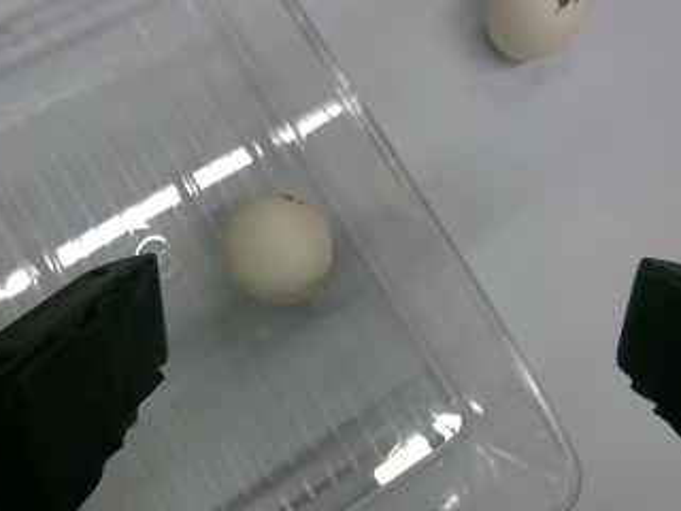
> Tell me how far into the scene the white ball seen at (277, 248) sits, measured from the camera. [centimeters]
Maybe 16.9 cm.
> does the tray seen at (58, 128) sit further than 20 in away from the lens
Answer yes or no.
No
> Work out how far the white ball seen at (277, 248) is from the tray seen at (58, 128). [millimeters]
I'd say 109 mm.
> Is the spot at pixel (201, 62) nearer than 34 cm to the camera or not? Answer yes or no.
Yes
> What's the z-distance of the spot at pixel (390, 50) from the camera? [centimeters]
Maybe 20.9 cm.
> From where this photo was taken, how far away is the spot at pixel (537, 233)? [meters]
0.205 m, roughly.
